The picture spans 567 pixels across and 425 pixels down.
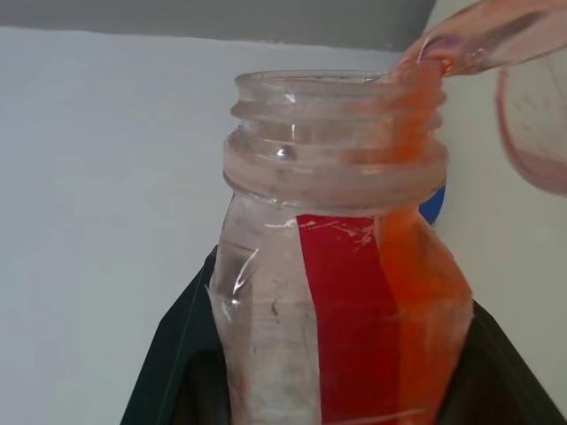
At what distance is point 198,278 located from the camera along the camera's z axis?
76mm

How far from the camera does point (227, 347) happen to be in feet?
0.212

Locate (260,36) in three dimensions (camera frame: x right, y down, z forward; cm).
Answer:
(-5.1, -37.9, 74.9)

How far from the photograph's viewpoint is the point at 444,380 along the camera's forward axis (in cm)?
6.6

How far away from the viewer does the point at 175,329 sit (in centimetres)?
6.6

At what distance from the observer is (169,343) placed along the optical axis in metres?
0.063

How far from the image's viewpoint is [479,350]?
0.215ft

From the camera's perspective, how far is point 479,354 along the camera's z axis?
65mm

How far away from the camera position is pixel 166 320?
69mm

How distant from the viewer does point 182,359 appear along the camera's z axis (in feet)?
0.196
